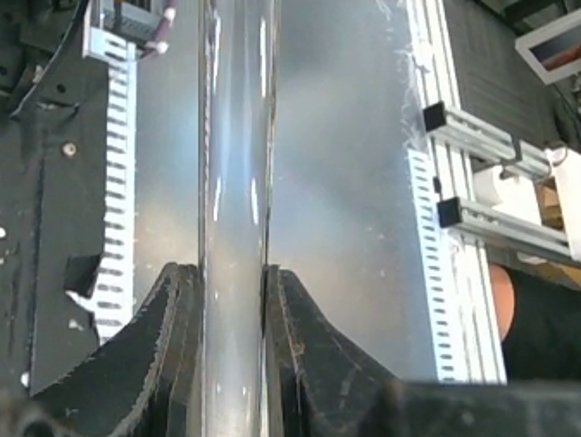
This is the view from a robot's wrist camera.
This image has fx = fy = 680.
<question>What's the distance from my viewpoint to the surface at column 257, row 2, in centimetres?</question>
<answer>12.4 cm or so.</answer>
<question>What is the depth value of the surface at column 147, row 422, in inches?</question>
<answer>2.5 in.</answer>
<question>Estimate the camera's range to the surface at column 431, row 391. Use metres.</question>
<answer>Roughly 0.035 m from the viewpoint.</answer>
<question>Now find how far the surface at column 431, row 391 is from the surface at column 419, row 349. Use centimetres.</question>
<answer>Best guess: 64.3 cm.</answer>
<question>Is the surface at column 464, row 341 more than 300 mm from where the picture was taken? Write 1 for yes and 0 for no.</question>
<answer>1</answer>
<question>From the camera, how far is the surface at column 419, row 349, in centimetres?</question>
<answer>Estimated at 65.7 cm.</answer>
